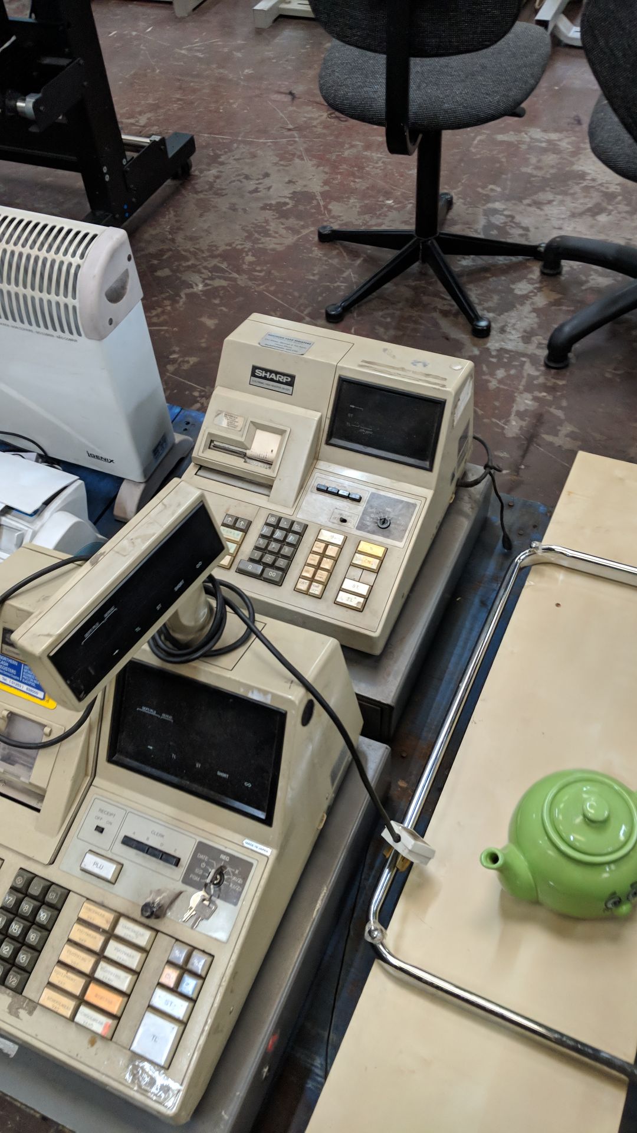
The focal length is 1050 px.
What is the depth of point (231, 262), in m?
2.67
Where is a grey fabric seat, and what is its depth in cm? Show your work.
Pixel: (439, 83)
Edges: (321, 92), (543, 71)
Size in the image = √((543 - 321)² + (92 - 71)²) = 223 px
Actual size ≈ 45.4 cm
Distance from the camera = focal length · actual size / size in the image = 1050 · 45.4 / 223 = 213.8 cm
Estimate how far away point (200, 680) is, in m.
1.22
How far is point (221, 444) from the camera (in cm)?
163.0
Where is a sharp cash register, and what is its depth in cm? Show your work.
Pixel: (330, 471)
Edges: (330, 632), (332, 331)
Size in the image = √((332 - 330)² + (632 - 331)²) = 301 px
Actual size ≈ 45.2 cm
Distance from the camera = focal length · actual size / size in the image = 1050 · 45.2 / 301 = 157.7 cm
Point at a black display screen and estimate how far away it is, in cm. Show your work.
Pixel: (137, 603)
Edges: (65, 682), (212, 521)
Size in the image = √((212 - 65)² + (682 - 521)²) = 218 px
Actual size ≈ 22.9 cm
Distance from the camera = focal length · actual size / size in the image = 1050 · 22.9 / 218 = 110.3 cm
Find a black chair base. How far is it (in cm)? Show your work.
Pixel: (425, 245)
Edges: (323, 242), (543, 245)
Size in the image = √((543 - 323)² + (245 - 242)²) = 220 px
Actual size ≈ 51.5 cm
Distance from the camera = focal length · actual size / size in the image = 1050 · 51.5 / 220 = 245.8 cm
